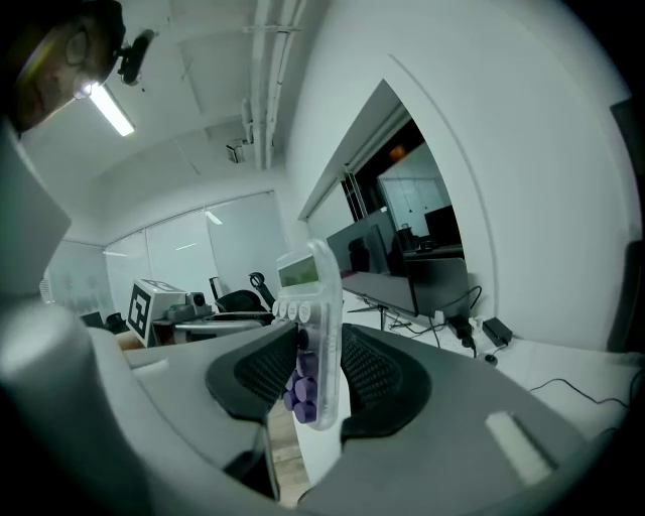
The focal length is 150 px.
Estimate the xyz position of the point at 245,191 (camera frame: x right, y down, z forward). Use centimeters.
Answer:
(-127.7, -101.3, 228.0)

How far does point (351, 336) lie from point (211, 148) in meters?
3.443

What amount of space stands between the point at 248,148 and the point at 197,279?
2233 mm

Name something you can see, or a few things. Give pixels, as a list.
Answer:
- calculator [313,339]

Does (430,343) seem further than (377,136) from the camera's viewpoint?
No

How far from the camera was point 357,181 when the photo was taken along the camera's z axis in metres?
1.145

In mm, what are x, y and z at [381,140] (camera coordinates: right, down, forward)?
(369, -696, 781)

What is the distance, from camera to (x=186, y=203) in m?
1.960

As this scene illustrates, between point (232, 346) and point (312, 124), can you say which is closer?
point (232, 346)

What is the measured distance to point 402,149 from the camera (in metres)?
0.723

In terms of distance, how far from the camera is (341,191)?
133.7 cm

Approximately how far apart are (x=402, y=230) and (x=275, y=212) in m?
2.034

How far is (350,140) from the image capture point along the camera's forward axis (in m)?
0.838

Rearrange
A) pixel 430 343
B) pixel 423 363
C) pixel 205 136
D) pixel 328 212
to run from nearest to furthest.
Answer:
pixel 423 363 < pixel 430 343 < pixel 328 212 < pixel 205 136

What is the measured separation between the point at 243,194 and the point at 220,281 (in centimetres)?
145.2

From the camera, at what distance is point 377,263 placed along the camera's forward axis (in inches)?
22.00

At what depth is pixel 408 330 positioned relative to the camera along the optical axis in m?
0.515

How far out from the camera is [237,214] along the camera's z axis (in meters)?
2.236
